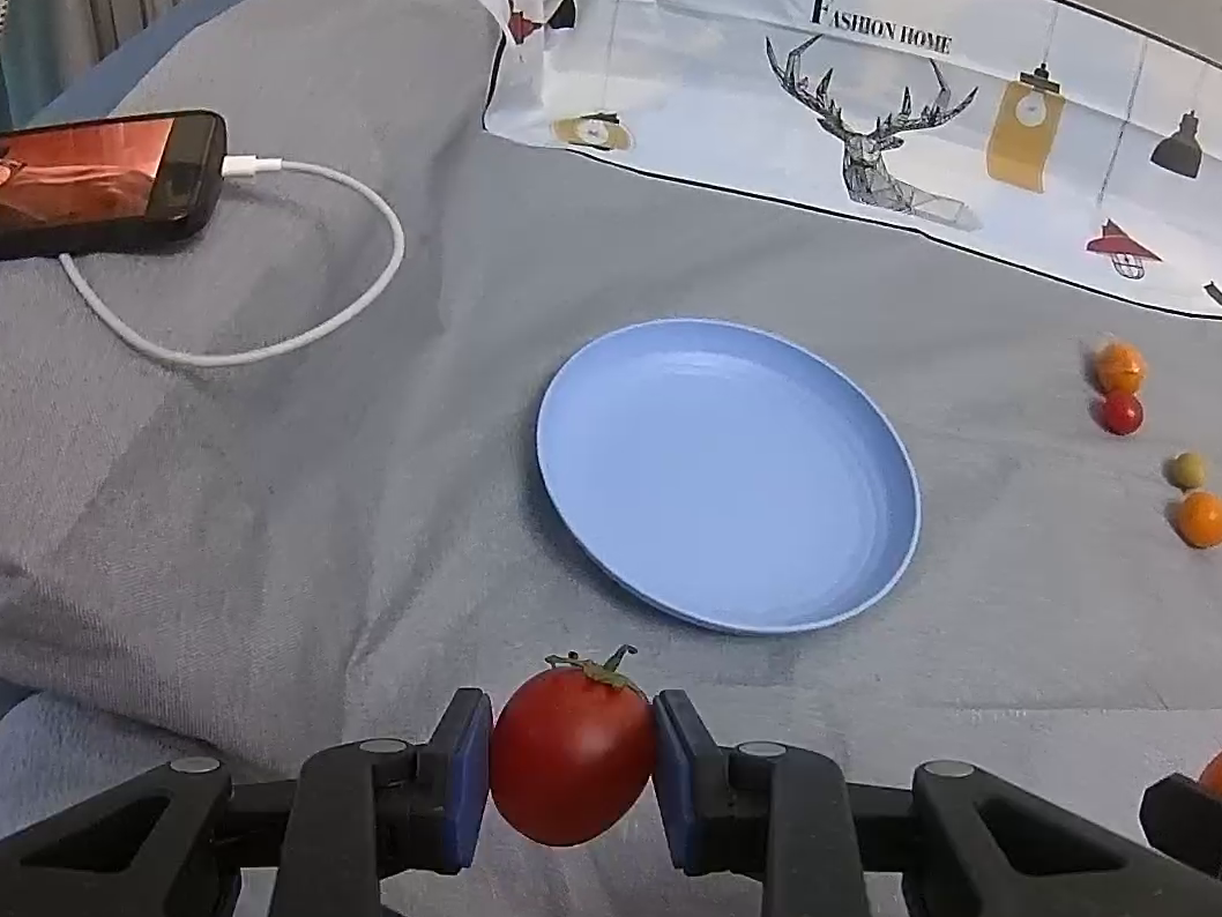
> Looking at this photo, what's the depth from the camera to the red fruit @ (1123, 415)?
49.9 centimetres
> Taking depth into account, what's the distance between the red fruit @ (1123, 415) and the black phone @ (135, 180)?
58.2 centimetres
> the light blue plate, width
19.7 centimetres
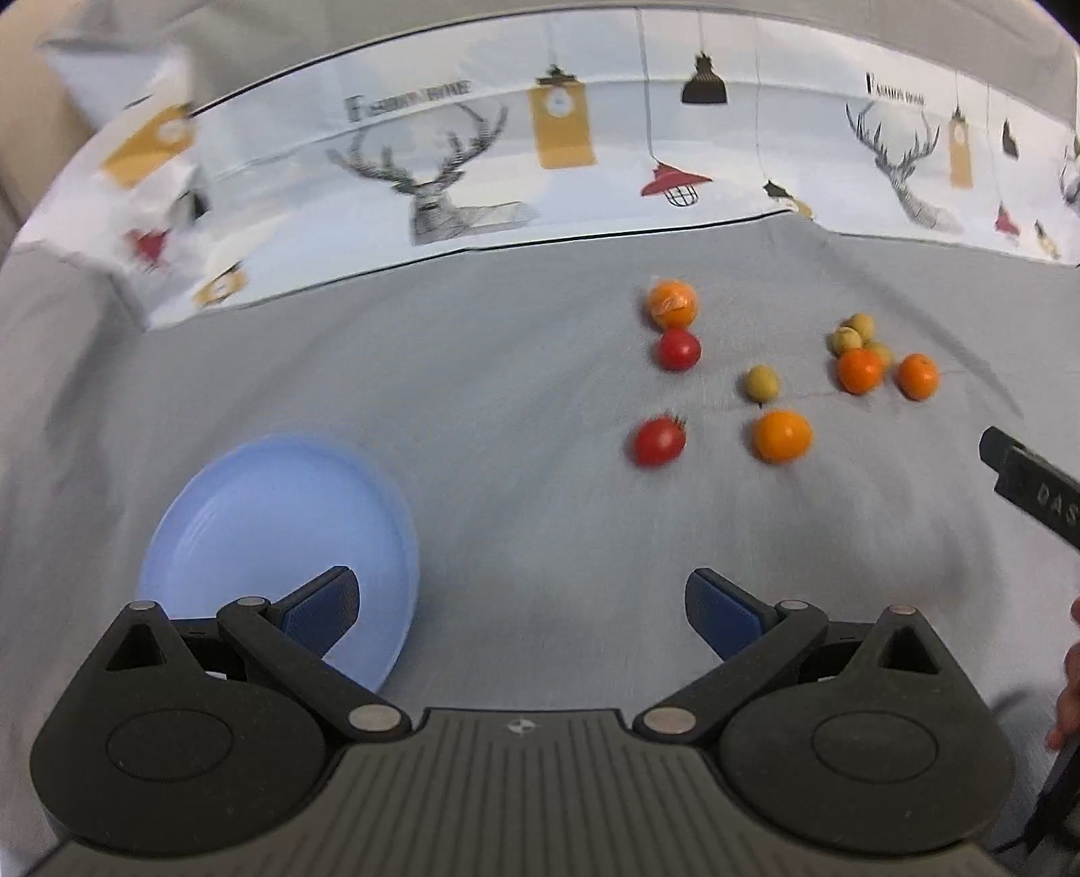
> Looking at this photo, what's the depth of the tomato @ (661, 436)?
29.5 centimetres
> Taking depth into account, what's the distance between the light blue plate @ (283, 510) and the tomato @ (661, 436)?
24.2 centimetres
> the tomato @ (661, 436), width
3.2 centimetres
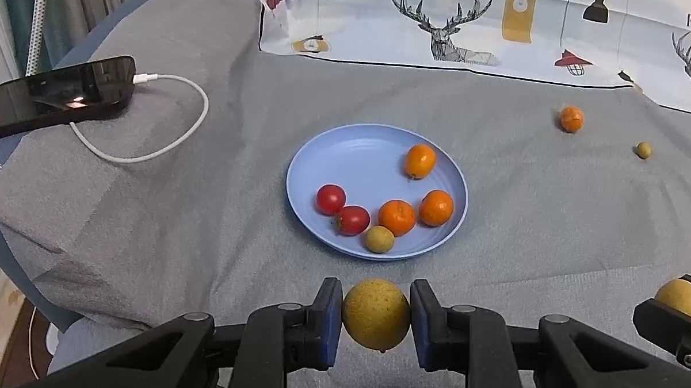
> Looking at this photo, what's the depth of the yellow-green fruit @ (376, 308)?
12.5 centimetres
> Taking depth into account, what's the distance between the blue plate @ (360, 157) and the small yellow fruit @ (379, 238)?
13.0 centimetres
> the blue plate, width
19.5 centimetres
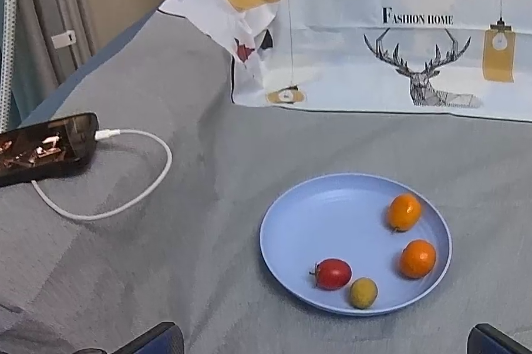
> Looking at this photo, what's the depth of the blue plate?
49.3 centimetres
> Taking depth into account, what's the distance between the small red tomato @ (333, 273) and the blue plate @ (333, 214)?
10.0 centimetres
